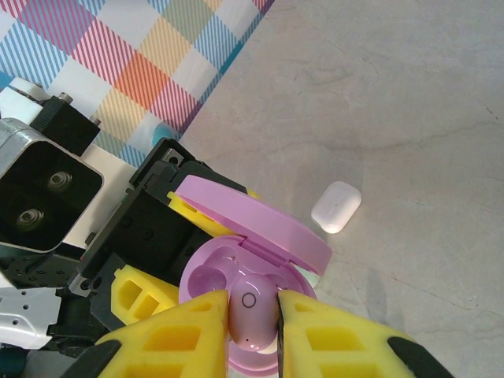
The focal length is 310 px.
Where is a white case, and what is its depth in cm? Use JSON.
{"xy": [336, 207], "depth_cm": 34.9}
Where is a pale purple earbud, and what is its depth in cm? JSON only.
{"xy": [252, 311], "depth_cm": 8.5}
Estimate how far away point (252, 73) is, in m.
0.62
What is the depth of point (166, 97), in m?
0.70
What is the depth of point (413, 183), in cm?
32.6
